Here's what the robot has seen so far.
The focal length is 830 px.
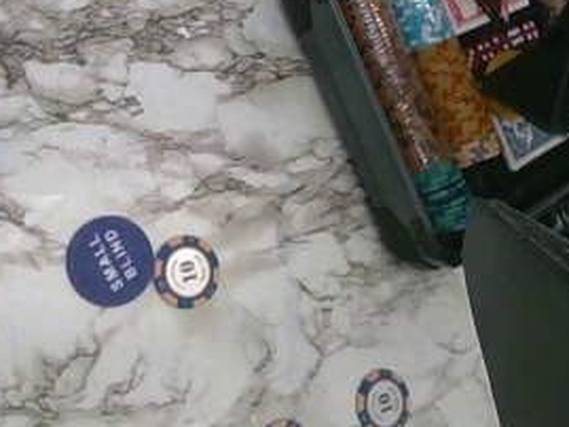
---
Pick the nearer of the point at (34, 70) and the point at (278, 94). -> The point at (34, 70) is nearer.
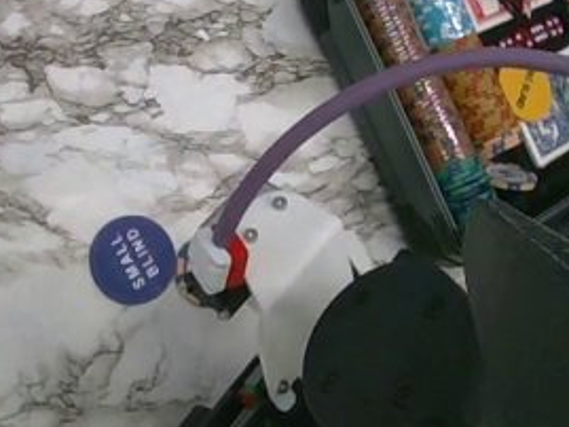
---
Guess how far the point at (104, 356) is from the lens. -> Approximately 43.6 centimetres.
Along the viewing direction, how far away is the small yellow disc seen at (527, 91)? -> Roughly 57.4 centimetres.
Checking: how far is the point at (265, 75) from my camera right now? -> Its depth is about 50.8 centimetres.
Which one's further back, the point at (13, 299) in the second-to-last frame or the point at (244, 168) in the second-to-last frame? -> Looks like the point at (244, 168) in the second-to-last frame.
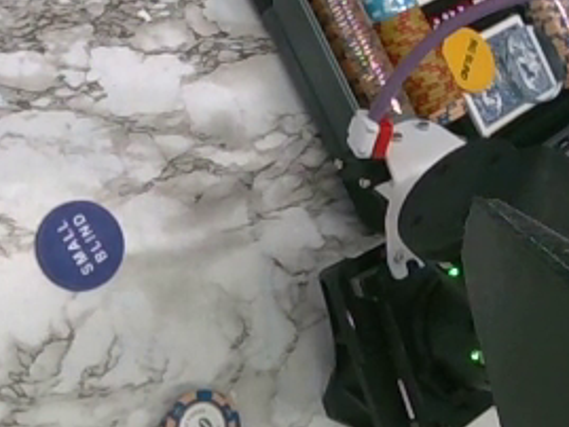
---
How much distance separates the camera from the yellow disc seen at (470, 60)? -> About 57.7 centimetres from the camera.
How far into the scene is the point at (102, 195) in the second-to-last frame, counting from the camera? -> It's roughly 44.7 centimetres from the lens.
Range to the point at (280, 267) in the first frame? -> It's about 49.9 centimetres away.
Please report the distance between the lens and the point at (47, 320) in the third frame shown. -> The camera is 42.9 centimetres from the point at (47, 320) in the third frame shown.
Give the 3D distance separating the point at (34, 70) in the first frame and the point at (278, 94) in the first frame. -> Estimated: 15.3 centimetres.
